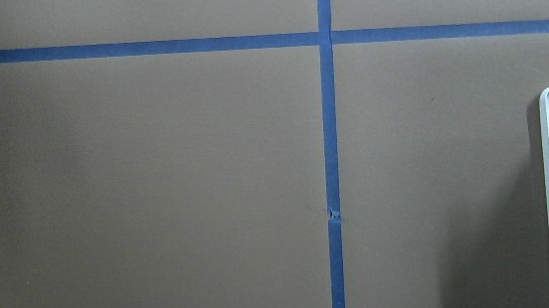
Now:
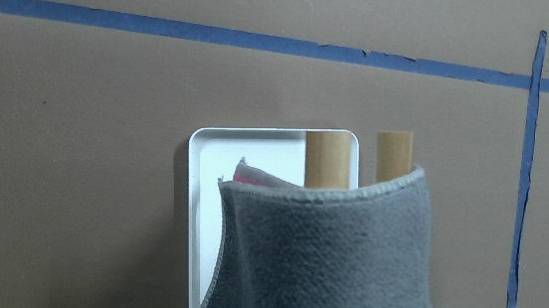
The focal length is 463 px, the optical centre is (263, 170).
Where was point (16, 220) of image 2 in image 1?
[422, 186]
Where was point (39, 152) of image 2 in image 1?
[433, 135]
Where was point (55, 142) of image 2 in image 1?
[443, 127]
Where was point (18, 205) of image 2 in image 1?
[423, 175]
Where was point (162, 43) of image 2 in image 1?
[511, 40]
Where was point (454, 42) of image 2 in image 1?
out of view
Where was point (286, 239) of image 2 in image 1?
out of view
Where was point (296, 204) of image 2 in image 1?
out of view
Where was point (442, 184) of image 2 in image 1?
out of view
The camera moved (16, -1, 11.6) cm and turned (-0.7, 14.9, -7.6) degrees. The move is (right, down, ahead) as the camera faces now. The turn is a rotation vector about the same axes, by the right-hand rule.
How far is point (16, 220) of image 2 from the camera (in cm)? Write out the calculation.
In image 1: (422, 186)
Lens distortion: small
With the camera's turn undone = (422, 186) rotated by (0.7, -14.9, 7.6) degrees = (293, 192)
Parallax in x = 293 - 16 = 277 px
Pixels from centre = 293 - 263 = 30 px
Depth = (focal length * move right - pixels from centre * move ahead) / parallax = (463 * 16 - 30 * 11.6) / 277 = (7408 - 348) / 277 = 7060 / 277 = 25.5 cm
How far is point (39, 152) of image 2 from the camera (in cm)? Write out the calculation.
In image 1: (433, 135)
Lens distortion: small
With the camera's turn undone = (433, 135) rotated by (0.7, -14.9, 7.6) degrees = (309, 145)
Parallax in x = 309 - 39 = 270 px
Pixels from centre = 309 - 263 = 46 px
Depth = (focal length * move right - pixels from centre * move ahead) / parallax = (463 * 16 - 46 * 11.6) / 270 = (7408 - 533.6) / 270 = 6874.4 / 270 = 25.5 cm
